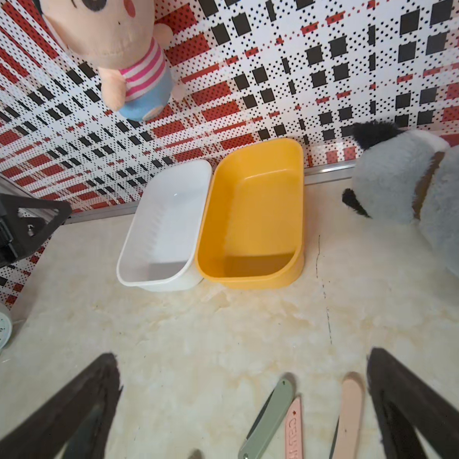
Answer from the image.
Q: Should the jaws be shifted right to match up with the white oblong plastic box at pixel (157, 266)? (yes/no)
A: No
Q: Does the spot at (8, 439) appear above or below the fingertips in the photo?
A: Below
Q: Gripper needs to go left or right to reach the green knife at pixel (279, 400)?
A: Right
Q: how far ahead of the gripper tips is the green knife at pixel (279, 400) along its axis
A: 12.3 cm
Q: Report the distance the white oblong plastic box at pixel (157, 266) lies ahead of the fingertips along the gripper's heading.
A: 36.0 cm
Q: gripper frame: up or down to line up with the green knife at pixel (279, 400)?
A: Down
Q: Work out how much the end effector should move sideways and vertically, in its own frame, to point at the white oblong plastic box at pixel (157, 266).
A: Left by 16.4 cm, down by 20.7 cm
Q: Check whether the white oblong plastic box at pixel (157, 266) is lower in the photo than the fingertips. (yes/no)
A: No
